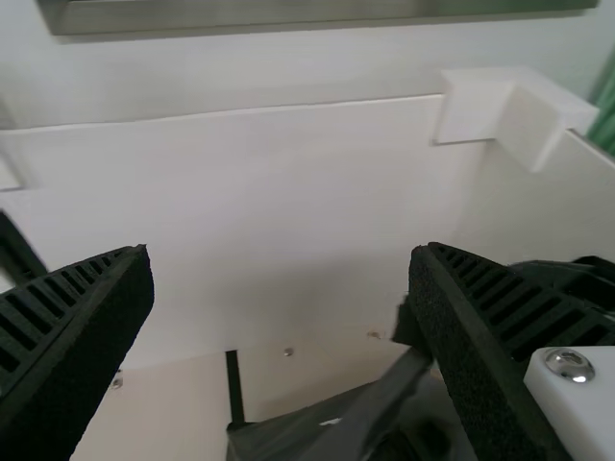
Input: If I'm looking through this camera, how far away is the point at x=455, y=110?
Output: 36.4 centimetres
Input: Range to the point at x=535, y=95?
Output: 32.9 centimetres
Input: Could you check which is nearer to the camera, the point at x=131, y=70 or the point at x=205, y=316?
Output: the point at x=131, y=70
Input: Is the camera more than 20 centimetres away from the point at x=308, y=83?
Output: yes
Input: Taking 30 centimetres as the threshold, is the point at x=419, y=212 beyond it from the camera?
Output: yes
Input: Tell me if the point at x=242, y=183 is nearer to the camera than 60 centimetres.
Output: yes
